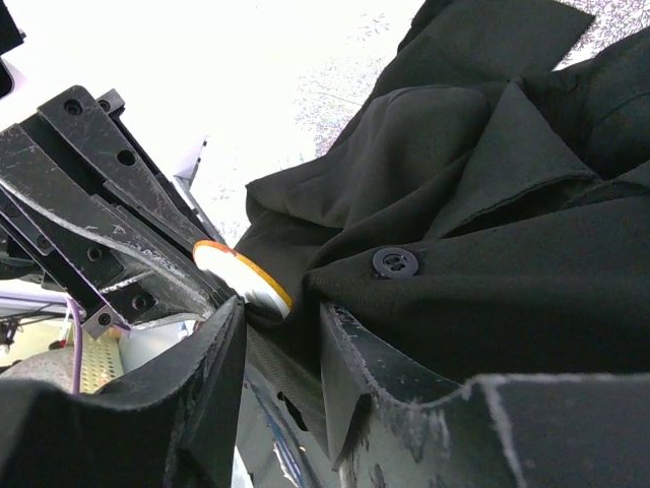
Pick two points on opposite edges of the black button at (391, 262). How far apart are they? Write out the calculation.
Actual size ≈ 1.4 cm
Edges: (373, 262), (417, 262)
Size in pixels = 417 − 373 = 44 px
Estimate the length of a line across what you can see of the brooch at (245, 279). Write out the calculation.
Actual size ≈ 3.9 cm
Edges: (195, 243), (290, 311)
Size in pixels = √((290 − 195)² + (311 − 243)²) = 117 px
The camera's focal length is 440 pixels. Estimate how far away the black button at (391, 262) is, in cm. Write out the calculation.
Depth = focal length × actual size / size in pixels = 440 × 1.4 / 44 = 14.0 cm
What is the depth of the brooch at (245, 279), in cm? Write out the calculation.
Depth = focal length × actual size / size in pixels = 440 × 3.9 / 117 = 14.7 cm
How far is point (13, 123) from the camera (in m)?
0.181
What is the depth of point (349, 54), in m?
0.405
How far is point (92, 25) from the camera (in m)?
0.628
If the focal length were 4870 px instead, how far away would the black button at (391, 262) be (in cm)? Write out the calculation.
Depth = focal length × actual size / size in pixels = 4870 × 1.4 / 44 = 155.0 cm
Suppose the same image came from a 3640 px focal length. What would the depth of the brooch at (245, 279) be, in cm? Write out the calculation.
Depth = focal length × actual size / size in pixels = 3640 × 3.9 / 117 = 121.3 cm
